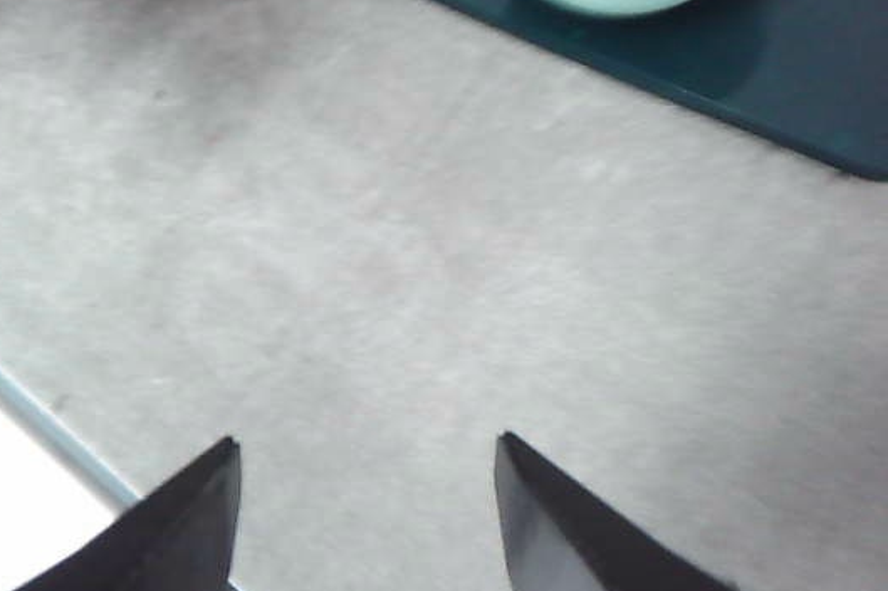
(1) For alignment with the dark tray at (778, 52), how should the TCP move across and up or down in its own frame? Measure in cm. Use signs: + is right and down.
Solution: (+15.9, -4.7)
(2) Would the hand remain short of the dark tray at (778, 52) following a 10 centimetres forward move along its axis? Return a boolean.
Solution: True
